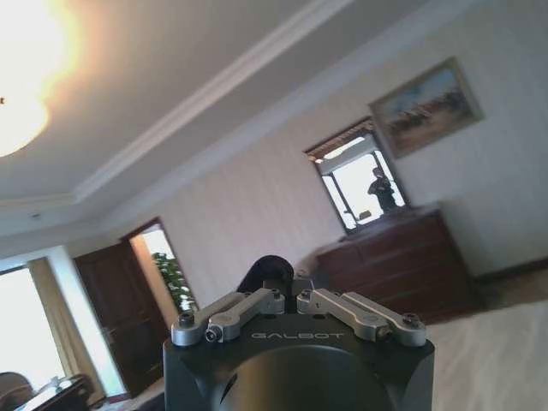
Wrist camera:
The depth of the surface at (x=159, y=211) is 4.58 meters.
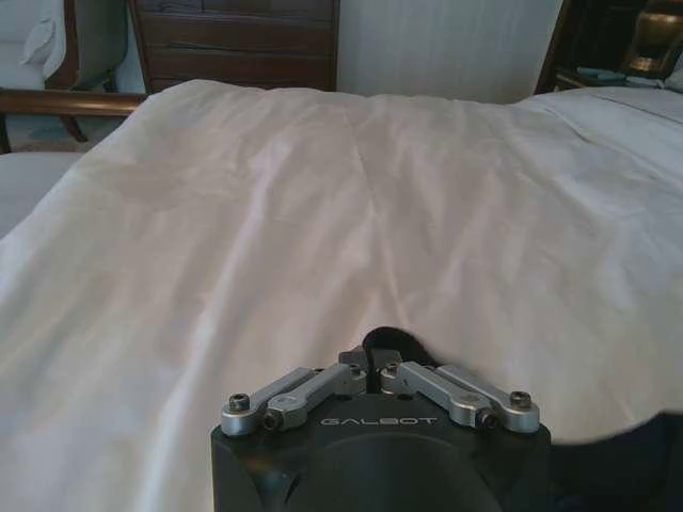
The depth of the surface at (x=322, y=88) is 2.55 meters.
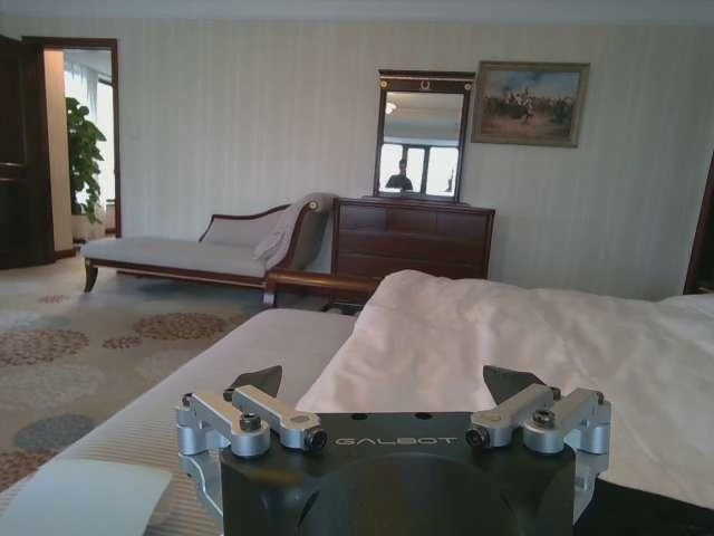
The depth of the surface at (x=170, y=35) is 3.65 meters.
